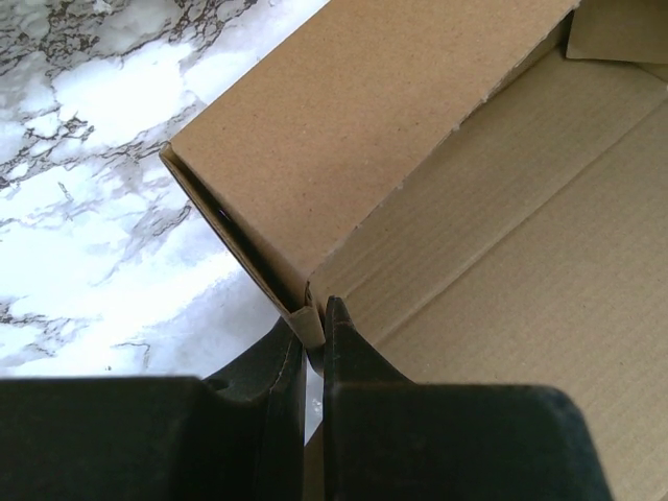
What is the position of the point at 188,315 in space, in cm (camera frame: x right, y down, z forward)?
(-6.9, 2.8, 18.9)

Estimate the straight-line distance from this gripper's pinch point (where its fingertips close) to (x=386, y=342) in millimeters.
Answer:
32

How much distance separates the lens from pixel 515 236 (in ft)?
0.552

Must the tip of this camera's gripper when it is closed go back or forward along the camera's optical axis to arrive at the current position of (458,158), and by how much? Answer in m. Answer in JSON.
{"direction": "forward", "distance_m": 0.025}

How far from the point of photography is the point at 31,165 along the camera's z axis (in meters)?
0.183

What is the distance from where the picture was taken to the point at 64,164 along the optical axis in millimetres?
185

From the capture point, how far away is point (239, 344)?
192 mm

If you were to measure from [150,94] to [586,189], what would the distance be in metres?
0.200

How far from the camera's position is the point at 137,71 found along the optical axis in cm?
19.0

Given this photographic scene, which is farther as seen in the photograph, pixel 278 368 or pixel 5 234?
pixel 5 234

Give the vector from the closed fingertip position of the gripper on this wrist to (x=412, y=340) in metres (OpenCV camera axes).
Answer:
(0.036, 0.015, 0.010)

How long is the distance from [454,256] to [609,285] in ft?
0.211

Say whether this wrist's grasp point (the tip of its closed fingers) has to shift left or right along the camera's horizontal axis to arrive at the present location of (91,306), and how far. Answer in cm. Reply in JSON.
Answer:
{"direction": "left", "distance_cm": 10.5}

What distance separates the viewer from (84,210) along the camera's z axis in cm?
18.5

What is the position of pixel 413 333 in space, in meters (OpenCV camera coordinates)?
(0.030, 0.030, 0.160)

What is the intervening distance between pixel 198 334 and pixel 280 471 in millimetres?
139

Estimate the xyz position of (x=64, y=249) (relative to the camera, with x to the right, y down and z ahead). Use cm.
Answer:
(-12.4, -0.3, 18.4)

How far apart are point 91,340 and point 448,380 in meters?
0.157

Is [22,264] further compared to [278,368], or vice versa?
[22,264]

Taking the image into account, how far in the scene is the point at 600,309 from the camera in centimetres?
16.3

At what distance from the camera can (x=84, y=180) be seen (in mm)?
186

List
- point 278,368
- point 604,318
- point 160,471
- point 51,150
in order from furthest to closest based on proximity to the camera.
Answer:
point 51,150 → point 604,318 → point 278,368 → point 160,471

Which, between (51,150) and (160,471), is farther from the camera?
(51,150)

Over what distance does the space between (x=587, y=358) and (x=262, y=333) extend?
13.8cm

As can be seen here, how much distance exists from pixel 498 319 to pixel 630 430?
0.064 meters

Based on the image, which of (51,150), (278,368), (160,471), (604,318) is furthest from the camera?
(51,150)

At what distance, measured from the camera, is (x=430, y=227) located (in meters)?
0.168
